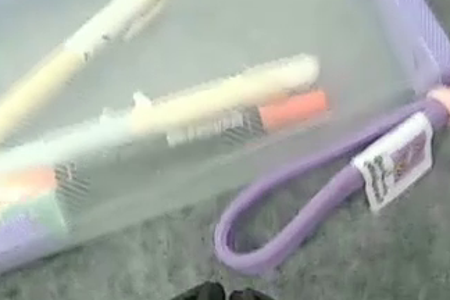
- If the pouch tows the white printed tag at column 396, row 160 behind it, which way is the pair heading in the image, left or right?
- Left
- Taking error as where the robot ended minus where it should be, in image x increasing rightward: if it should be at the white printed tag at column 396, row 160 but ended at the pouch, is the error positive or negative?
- Negative
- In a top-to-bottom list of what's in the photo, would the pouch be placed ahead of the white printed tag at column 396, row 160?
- Yes
